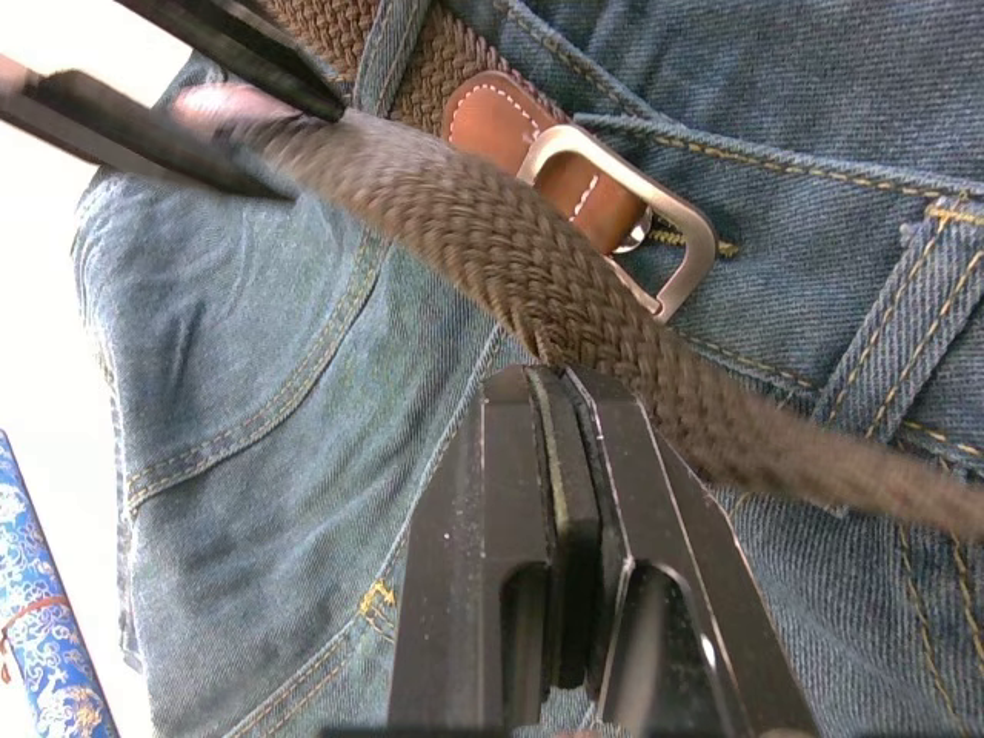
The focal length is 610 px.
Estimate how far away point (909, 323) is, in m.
0.103
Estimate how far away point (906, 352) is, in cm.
10.3
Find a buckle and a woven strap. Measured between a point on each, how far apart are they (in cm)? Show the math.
Buckle: pixel (561, 139), depth ≈ 13.4 cm
Woven strap: pixel (466, 219), depth ≈ 10.4 cm
Offset across the image ≈ 3.2 cm
Depth offset = 13.4 − 10.4 = 3.0 cm
Total distance = √(offset across the image² + depth offset²) = √(3.2² + 3.0²) = 4.4 cm
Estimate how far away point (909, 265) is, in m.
0.104
